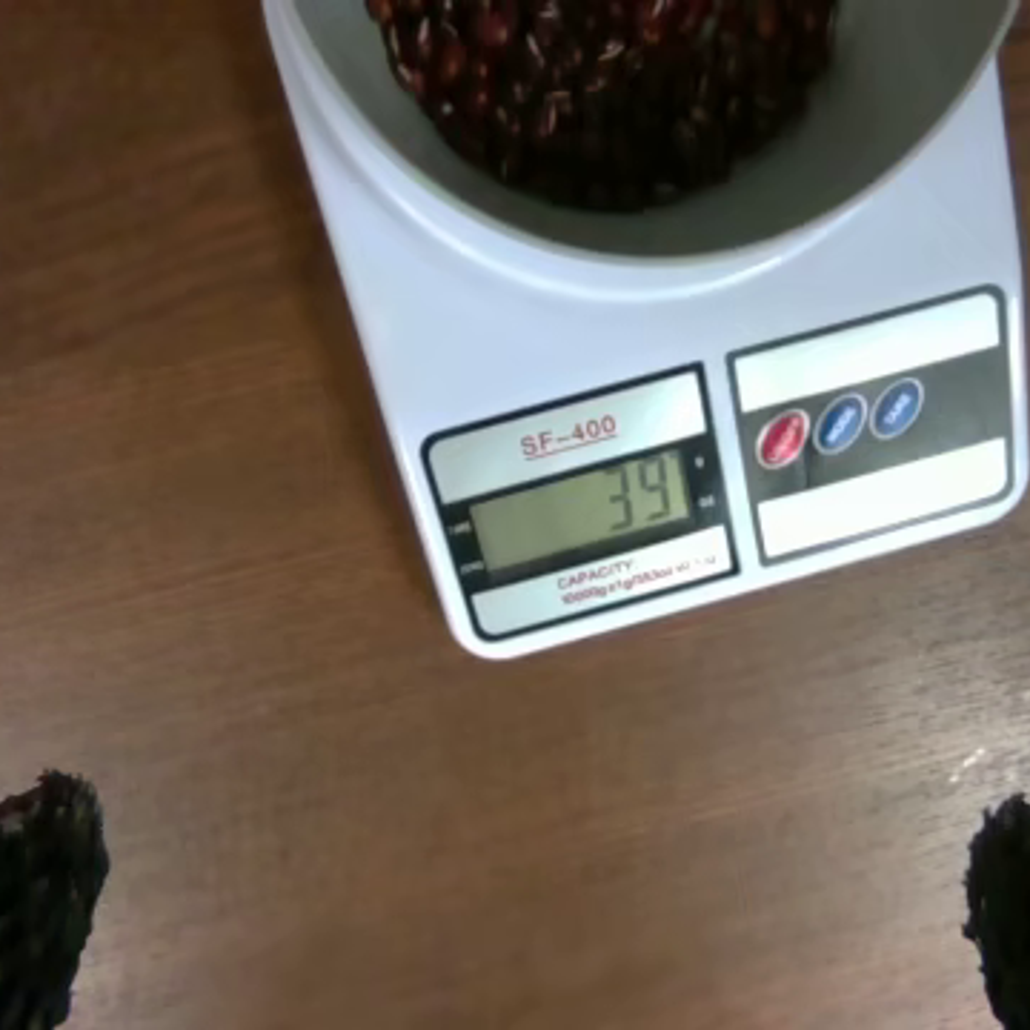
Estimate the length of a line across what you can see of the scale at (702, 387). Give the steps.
Physical size ~ 15.5 cm
Edges: (357, 330), (1021, 308)
Size in the image = sqrt((1021 - 357)**2 + (330 - 308)**2) = 664 px
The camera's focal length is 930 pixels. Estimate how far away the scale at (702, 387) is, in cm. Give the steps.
Depth = focal length * physical size / size in the image = 930 * 15.5 / 664 = 21.7 cm
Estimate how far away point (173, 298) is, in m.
0.222
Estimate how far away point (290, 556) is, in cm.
24.0
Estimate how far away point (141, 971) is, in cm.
26.4
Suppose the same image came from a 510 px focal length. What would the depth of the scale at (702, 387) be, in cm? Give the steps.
Depth = focal length * physical size / size in the image = 510 * 15.5 / 664 = 11.9 cm
